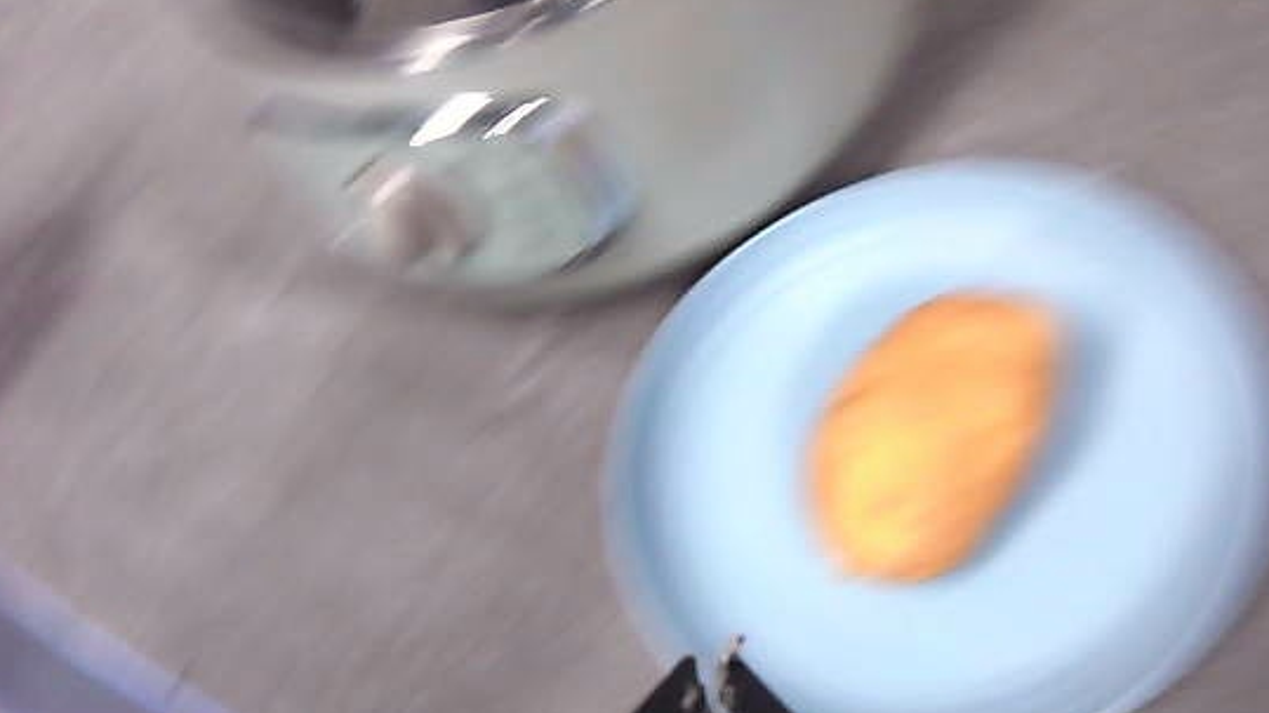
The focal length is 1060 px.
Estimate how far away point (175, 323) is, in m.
0.467
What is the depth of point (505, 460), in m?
0.397
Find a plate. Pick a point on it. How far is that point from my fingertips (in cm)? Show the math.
Where the fingertips would meet: pixel (710, 683), depth ≈ 13.4 cm
Plate: pixel (1117, 601), depth ≈ 31.6 cm
Ahead = object depth - fingertip depth = 31.6 - 13.4 = 18.2 cm
Right of the fingertips ≈ 12.1 cm
Down from the fingertips ≈ 1.1 cm
Straight-line distance = √(ahead² + right² + down²) = √(18.2² + 12.1² + 1.1²) = 21.9 cm
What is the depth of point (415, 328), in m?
0.432
